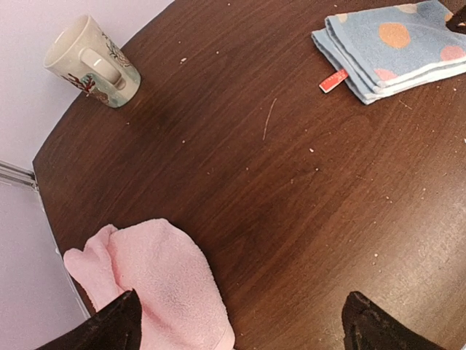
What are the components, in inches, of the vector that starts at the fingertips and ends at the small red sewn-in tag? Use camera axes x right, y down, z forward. [4.2, -6.6, 6.3]
